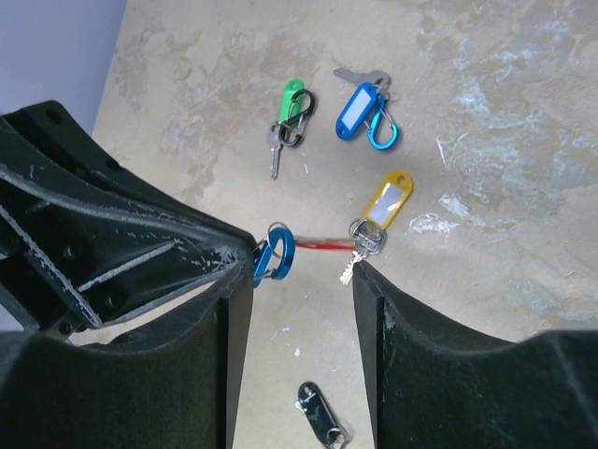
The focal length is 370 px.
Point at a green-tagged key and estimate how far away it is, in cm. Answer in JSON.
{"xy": [290, 108], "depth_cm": 32.7}
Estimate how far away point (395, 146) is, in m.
0.27
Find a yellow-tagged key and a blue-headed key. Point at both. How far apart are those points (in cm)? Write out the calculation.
Yellow-tagged key: pixel (395, 189), depth ≈ 26.8 cm
Blue-headed key: pixel (362, 102), depth ≈ 27.9 cm
Gap in the image plane ≈ 7.1 cm
Depth gap = 27.9 − 26.8 = 1.1 cm
Straight-line distance = √(gap in the image plane² + depth gap²) = √(7.1² + 1.1²) = 7.2 cm
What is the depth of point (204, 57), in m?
0.41
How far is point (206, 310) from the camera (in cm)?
9.2
